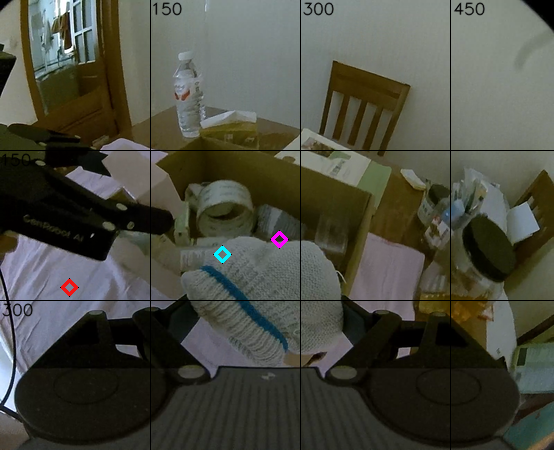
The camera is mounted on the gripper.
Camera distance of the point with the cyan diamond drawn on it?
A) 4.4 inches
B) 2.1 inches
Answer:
A) 4.4 inches
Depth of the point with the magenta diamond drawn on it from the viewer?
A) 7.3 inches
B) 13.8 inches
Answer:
B) 13.8 inches
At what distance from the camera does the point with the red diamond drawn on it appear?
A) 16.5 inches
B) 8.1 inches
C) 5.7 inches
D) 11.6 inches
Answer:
D) 11.6 inches
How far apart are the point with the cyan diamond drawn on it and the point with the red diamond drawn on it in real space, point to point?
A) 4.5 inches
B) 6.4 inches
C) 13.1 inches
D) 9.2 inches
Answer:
C) 13.1 inches
